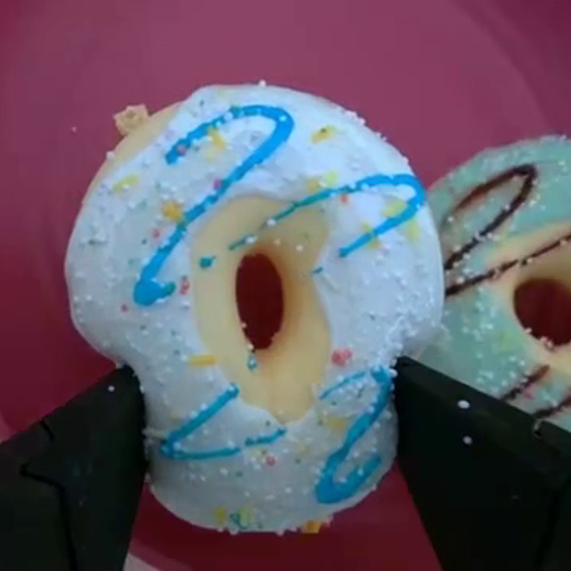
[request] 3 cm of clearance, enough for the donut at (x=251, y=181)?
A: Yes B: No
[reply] B
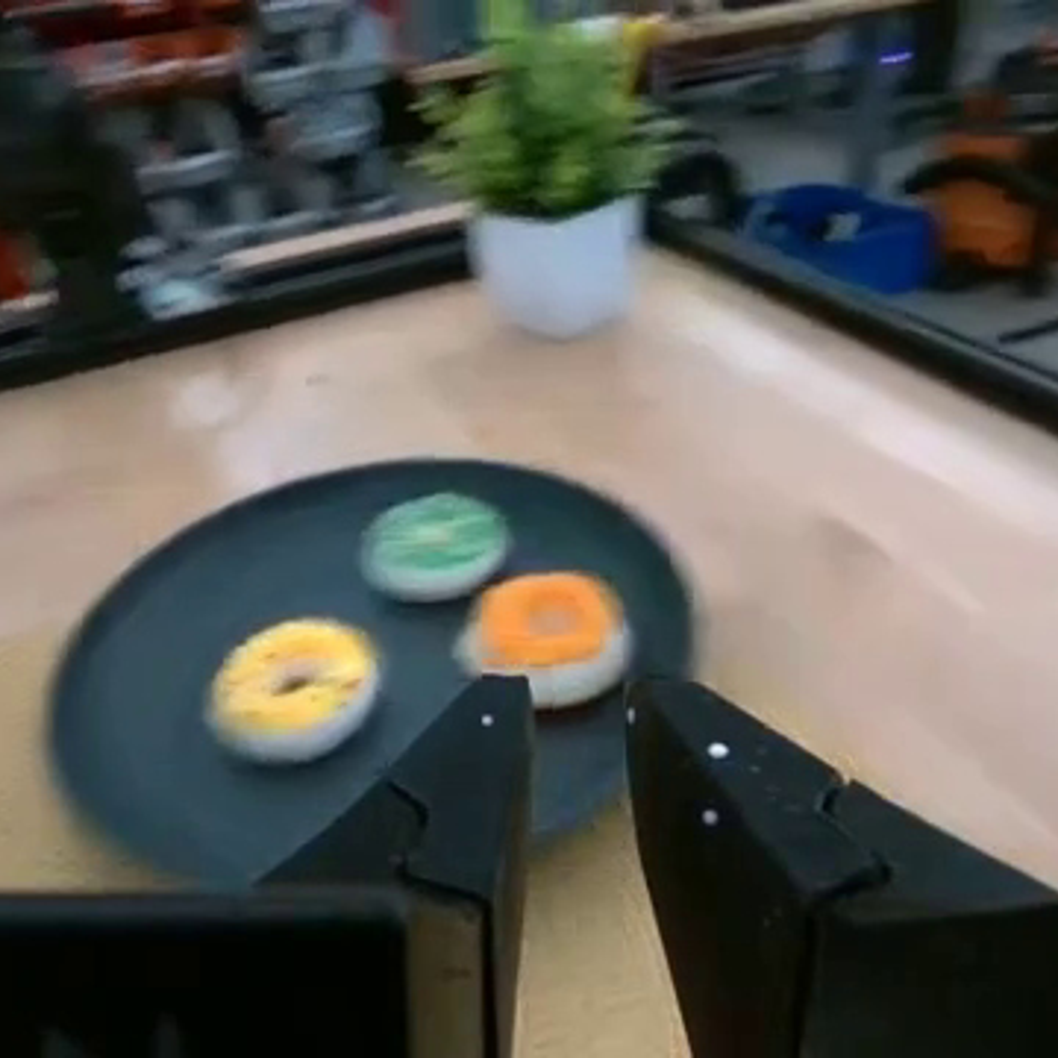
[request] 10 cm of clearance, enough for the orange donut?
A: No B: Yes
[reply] B
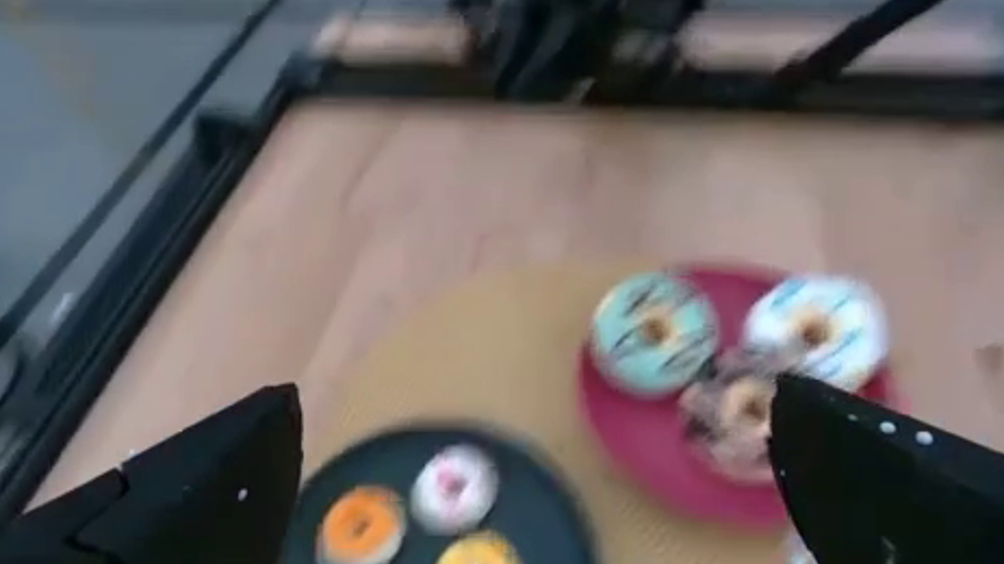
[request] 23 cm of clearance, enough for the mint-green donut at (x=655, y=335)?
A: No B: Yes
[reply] B
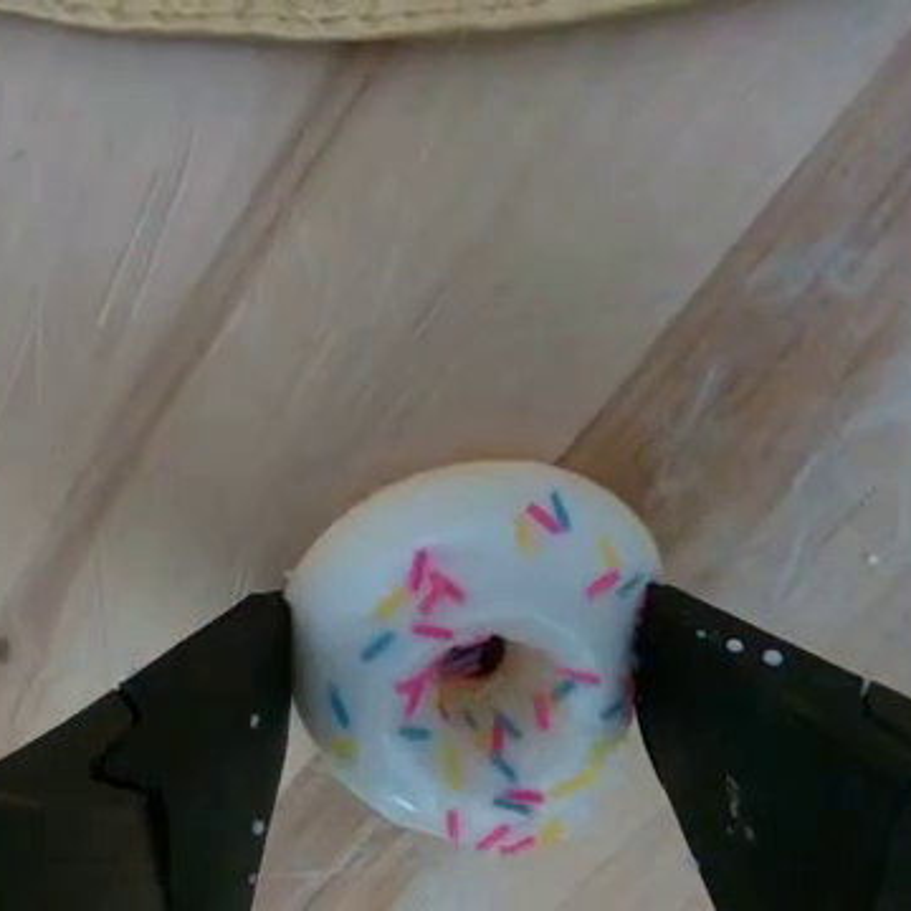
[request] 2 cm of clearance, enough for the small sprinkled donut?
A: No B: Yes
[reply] A
